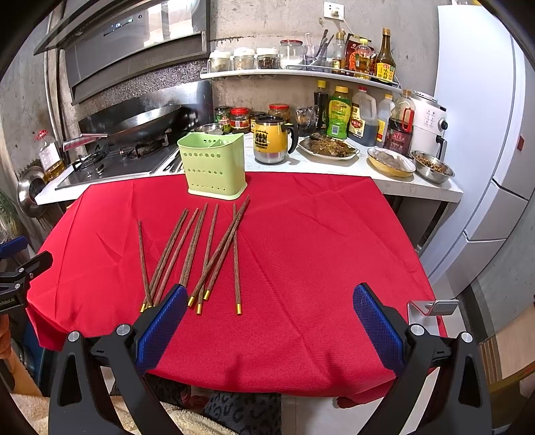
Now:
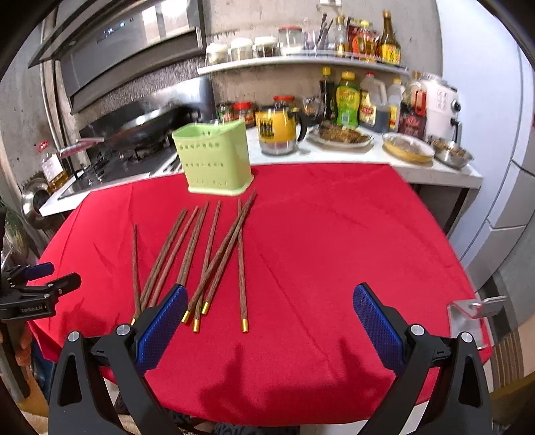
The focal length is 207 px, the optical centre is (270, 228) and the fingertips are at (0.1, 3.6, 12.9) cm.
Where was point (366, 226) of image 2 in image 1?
[343, 233]
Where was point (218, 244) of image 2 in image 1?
[216, 243]
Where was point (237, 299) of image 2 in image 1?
[232, 288]
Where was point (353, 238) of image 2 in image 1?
[332, 243]
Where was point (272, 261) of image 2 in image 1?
[262, 259]
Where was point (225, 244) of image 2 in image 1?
[222, 243]
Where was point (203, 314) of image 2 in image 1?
[204, 299]
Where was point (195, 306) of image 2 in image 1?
[198, 292]
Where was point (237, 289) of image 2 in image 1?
[232, 281]
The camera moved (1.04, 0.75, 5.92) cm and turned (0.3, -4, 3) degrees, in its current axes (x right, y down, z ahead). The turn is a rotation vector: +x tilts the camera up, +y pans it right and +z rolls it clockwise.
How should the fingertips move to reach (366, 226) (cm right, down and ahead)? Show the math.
Match in image 1: (343, 233)
Lens distortion: small
With the camera's turn undone = (343, 233) rotated by (-0.3, 4, -3) degrees = (360, 230)
Shift in x = 360 - 366 = -6 px, too small to triangulate
Depth ≈ 30.7 cm
Right of the camera ≈ 15.5 cm
Down from the camera ≈ -0.3 cm
Offset = (right, down, depth) - fingertips = (15.5, -0.3, 30.7) - (0.1, 3.6, 12.9) = (15.4, -3.9, 17.8) cm
Between the fingers? no
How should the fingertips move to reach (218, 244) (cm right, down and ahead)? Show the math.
Match in image 1: (216, 243)
Lens distortion: small
With the camera's turn undone = (216, 243) rotated by (-0.3, 4, -3) degrees = (232, 246)
Shift in x = 232 - 218 = 14 px
Pixels from centre = 232 - 270 = -38 px
Depth = (focal length · move right - pixels from centre · move ahead) / shift = (207 · 1.04 - (-38) · 5.92) / 14 = (215.28 - (-224.96)) / 14 = 440.24 / 14 = 31.4 cm
Right of the camera ≈ -8.1 cm
Down from the camera ≈ 2.5 cm
Offset = (right, down, depth) - fingertips = (-8.1, 2.5, 31.4) - (0.1, 3.6, 12.9) = (-8.2, -1.1, 18.5) cm
Between the fingers? no
